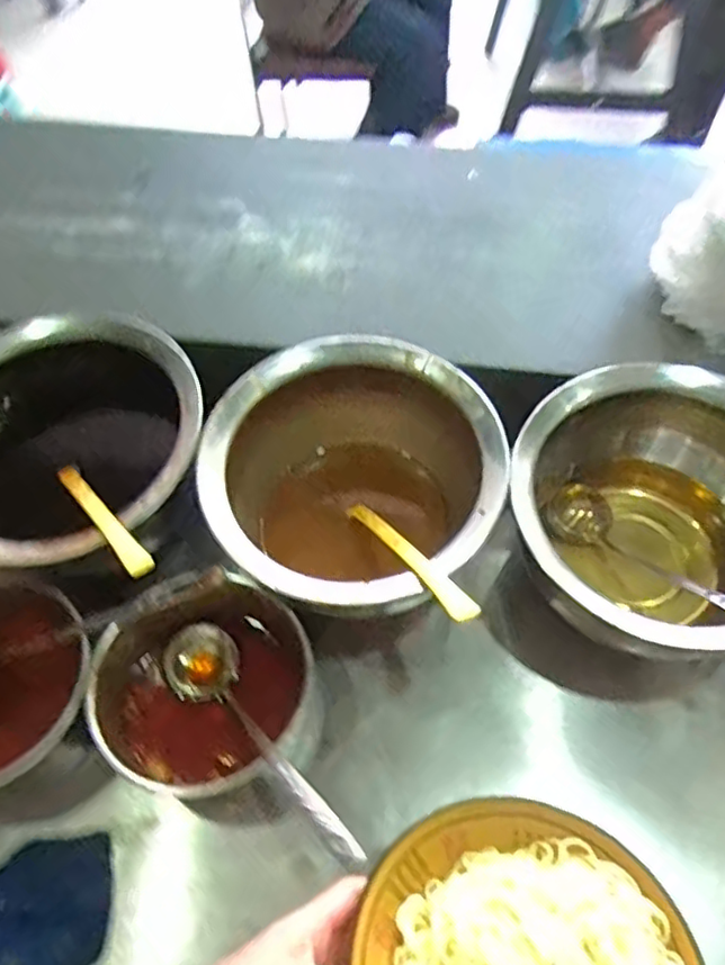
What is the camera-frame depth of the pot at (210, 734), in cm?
58.7
